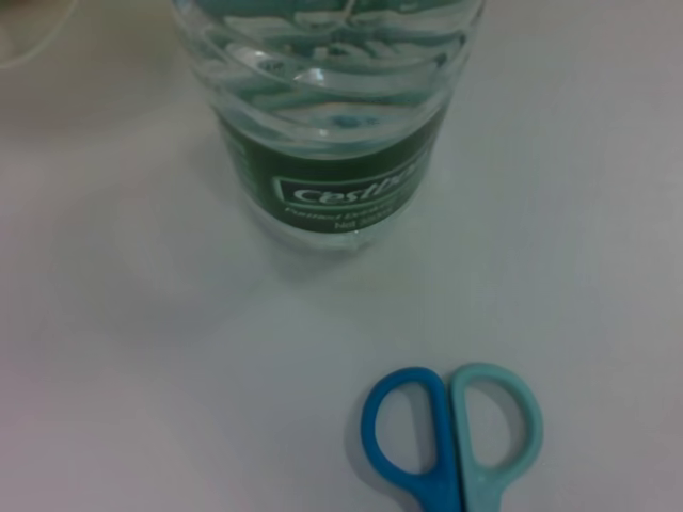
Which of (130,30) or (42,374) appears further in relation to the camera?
(130,30)

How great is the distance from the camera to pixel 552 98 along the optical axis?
22.6 cm

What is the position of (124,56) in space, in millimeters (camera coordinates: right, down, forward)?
(-74, -72, 231)

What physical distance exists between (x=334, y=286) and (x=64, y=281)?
8.7 centimetres

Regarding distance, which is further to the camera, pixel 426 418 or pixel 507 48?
pixel 507 48

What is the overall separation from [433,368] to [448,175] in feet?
0.214

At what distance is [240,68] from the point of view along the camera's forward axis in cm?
11.7

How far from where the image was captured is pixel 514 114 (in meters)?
0.225

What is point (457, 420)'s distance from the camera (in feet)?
0.645

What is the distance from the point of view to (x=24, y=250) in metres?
0.215

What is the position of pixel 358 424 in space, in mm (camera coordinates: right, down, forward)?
(7, 51, 199)

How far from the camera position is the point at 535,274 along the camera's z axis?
0.691ft

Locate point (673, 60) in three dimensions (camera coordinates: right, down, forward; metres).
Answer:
(0.119, -0.070, 0.229)

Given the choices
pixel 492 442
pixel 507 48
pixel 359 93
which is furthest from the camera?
pixel 507 48

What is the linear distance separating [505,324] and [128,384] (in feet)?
0.392

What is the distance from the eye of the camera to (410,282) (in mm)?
210

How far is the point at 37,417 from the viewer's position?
20.1cm

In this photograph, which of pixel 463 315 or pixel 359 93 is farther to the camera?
pixel 463 315

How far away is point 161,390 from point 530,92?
159 mm

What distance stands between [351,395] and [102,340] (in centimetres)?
8.0

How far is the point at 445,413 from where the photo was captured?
197mm

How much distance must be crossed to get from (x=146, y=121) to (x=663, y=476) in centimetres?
20.0

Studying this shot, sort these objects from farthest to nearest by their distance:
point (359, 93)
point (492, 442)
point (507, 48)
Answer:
1. point (507, 48)
2. point (492, 442)
3. point (359, 93)
